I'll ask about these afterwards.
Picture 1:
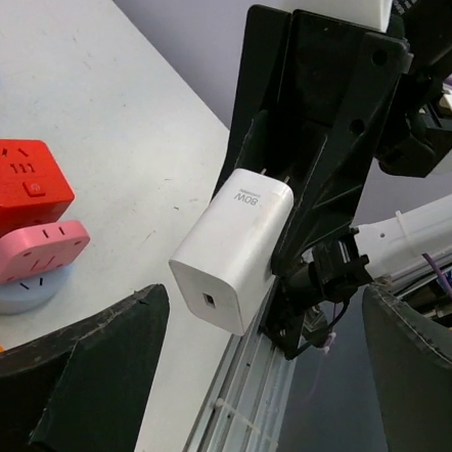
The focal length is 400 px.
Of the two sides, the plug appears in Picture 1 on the left.
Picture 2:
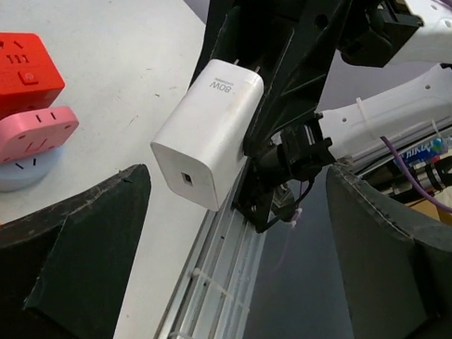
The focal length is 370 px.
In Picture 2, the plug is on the left.
